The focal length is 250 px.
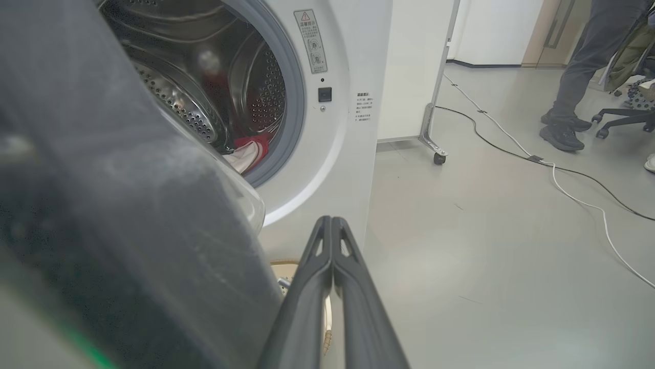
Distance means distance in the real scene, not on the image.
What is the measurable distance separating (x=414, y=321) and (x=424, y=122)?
0.804 meters

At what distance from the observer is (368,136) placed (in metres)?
0.400

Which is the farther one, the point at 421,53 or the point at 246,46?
the point at 421,53

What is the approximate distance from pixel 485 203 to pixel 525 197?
24.4 cm

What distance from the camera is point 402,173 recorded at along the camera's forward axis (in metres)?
1.199

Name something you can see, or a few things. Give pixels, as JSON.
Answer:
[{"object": "person", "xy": [568, 102]}, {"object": "thin pale cable", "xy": [486, 114]}]

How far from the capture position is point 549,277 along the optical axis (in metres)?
0.770

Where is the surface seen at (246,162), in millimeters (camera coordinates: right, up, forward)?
(-134, 55, 411)

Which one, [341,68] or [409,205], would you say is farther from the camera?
[409,205]

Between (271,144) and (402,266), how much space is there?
0.544 metres

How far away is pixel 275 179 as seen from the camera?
41.1 cm

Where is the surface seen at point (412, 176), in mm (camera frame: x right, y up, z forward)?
(398, 93, 1197)

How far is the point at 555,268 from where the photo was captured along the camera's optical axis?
2.633ft

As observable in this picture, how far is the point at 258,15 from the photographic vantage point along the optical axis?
0.263m

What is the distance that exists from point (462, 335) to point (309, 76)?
647 mm

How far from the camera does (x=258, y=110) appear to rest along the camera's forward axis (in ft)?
2.103

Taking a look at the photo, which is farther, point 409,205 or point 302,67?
point 409,205

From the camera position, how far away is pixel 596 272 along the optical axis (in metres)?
0.811
